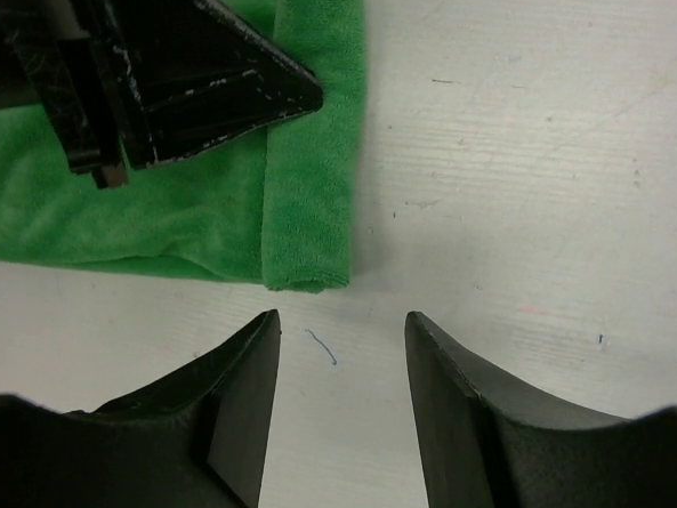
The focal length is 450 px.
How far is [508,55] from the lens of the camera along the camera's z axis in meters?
0.207

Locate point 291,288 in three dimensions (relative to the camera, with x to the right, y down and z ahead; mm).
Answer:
(-21, 15, 203)

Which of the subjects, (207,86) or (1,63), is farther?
(207,86)

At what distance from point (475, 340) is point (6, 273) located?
0.929ft

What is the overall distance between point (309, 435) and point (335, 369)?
4.2 cm

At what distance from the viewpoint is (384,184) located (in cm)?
22.5

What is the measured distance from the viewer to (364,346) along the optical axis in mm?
235

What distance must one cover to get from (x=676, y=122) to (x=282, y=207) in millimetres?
177

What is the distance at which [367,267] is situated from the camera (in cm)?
23.0

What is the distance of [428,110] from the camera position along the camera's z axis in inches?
8.54

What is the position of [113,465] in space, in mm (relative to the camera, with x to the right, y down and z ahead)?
(-26, 24, 50)

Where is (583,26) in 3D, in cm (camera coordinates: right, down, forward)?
(10.9, -10.1, 19.9)

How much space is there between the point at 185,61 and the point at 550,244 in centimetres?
17.5

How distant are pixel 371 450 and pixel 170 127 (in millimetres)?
187

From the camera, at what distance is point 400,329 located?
0.230 m

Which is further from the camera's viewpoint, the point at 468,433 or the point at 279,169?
the point at 279,169

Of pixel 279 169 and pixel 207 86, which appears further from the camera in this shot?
pixel 279 169

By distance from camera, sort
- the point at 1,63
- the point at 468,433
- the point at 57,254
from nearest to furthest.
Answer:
the point at 468,433
the point at 1,63
the point at 57,254

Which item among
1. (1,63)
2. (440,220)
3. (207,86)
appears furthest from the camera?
(440,220)

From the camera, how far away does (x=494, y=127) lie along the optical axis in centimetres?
21.1

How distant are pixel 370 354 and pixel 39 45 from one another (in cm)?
18.4

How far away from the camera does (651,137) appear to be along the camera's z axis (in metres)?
0.197

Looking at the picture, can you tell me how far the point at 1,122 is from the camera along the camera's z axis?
9.20 inches
